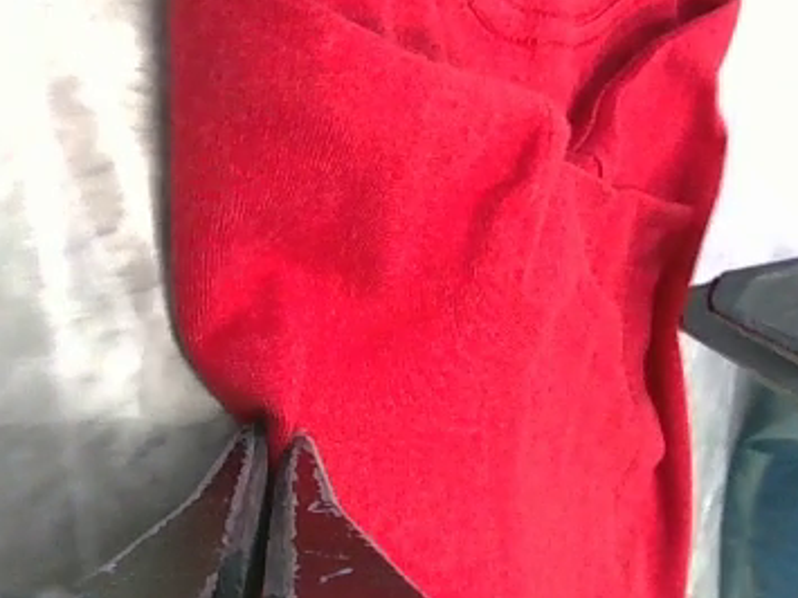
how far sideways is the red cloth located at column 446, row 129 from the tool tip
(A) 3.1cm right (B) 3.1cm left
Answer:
A
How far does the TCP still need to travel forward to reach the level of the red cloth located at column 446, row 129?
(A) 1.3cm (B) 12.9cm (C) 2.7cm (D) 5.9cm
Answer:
D
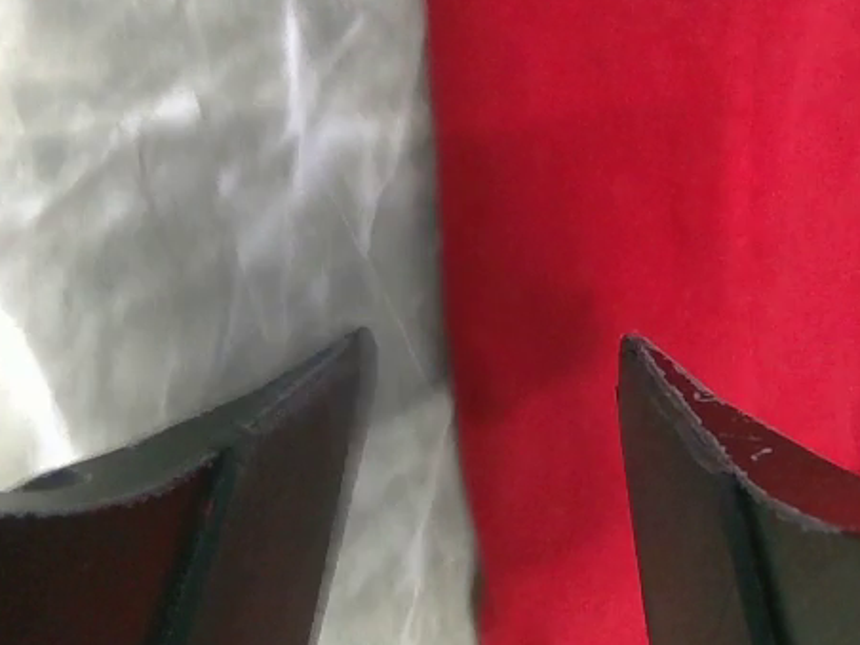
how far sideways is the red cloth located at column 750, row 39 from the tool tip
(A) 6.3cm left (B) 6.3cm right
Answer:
B
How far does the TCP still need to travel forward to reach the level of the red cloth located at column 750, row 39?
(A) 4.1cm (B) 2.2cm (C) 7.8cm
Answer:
C
